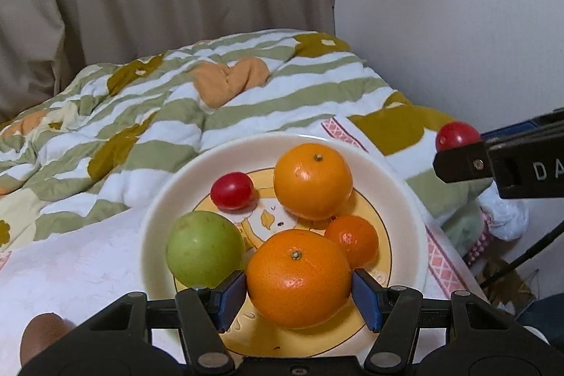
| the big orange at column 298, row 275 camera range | 13.6 centimeters |
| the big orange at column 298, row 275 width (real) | 5.2 centimeters |
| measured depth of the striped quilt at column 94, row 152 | 56.6 centimeters |
